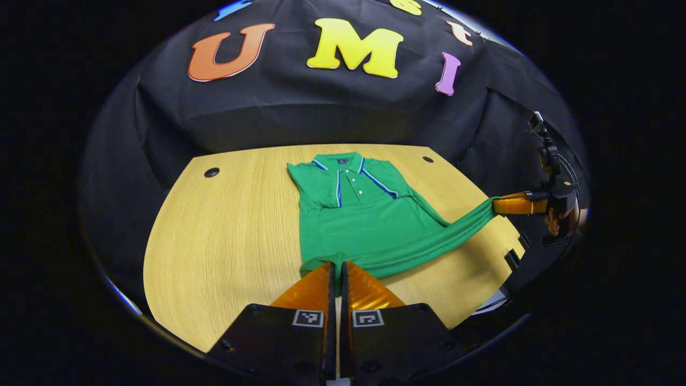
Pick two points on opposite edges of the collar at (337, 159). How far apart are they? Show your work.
Real span ≈ 15.4 cm
Edge pixels: (314, 157), (364, 163)
Span in pixels = √((364 − 314)² + (163 − 157)²) = 50 px
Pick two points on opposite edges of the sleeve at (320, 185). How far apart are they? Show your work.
Real span ≈ 9.9 cm
Edge pixels: (297, 186), (337, 185)
Span in pixels = √((337 − 297)² + (186 − 185)²) = 40 px
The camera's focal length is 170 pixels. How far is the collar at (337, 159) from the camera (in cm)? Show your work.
Distance from the camera = focal length × real span ÷ span in pixels = 170 × 15.4 ÷ 50 = 52.4 cm
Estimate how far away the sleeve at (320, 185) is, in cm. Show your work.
Distance from the camera = focal length × real span ÷ span in pixels = 170 × 9.9 ÷ 40 = 42.1 cm
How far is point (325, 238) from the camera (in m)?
0.298
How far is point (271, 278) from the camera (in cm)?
22.2
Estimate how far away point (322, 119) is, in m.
0.551
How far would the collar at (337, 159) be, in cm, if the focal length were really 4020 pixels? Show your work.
Distance from the camera = focal length × real span ÷ span in pixels = 4020 × 15.4 ÷ 50 = 1238.2 cm
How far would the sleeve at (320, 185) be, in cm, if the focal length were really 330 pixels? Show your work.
Distance from the camera = focal length × real span ÷ span in pixels = 330 × 9.9 ÷ 40 = 81.7 cm
